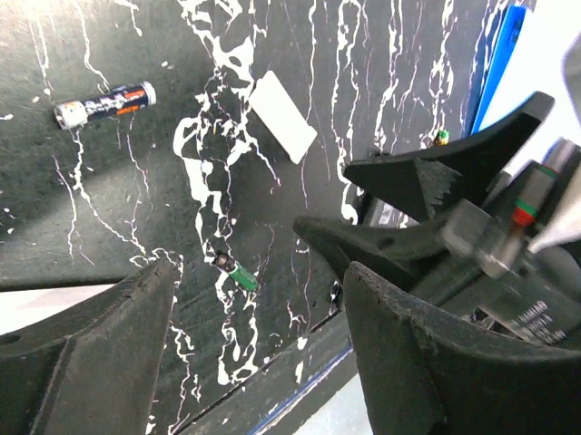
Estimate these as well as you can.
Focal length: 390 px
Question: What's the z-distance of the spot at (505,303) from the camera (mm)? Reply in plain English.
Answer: The camera is 176 millimeters from the spot at (505,303).

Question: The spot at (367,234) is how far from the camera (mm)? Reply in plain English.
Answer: 198 millimeters.

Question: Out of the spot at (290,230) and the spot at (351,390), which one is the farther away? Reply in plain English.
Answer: the spot at (351,390)

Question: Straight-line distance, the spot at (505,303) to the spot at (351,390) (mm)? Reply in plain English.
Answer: My estimate is 363 millimeters.

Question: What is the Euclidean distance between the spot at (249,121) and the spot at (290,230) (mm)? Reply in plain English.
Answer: Roughly 95 millimeters.

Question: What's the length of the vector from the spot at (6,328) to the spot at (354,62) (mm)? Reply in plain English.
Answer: Straight line: 265 millimeters.

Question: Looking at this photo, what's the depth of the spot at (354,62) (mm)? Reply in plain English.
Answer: About 288 millimeters.

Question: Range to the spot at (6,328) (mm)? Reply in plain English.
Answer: 161 millimeters or so.

